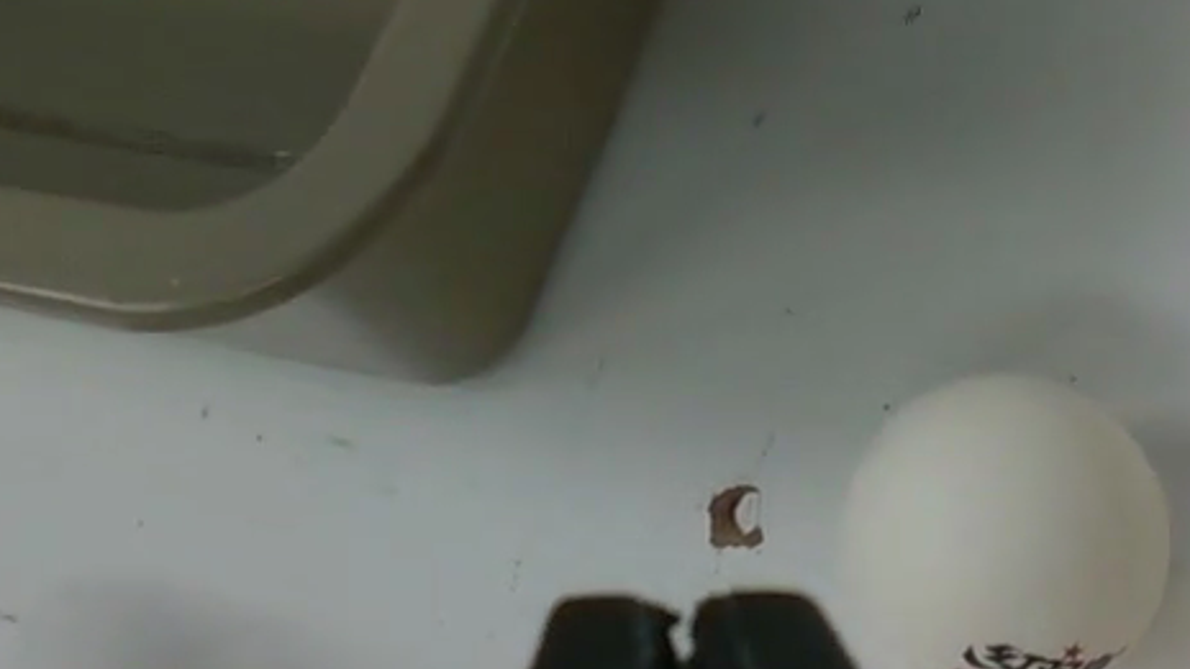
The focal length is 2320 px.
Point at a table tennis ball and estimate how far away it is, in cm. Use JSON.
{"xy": [1004, 529], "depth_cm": 27.6}
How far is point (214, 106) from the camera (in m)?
0.41
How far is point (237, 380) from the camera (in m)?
0.37
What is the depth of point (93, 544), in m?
0.37
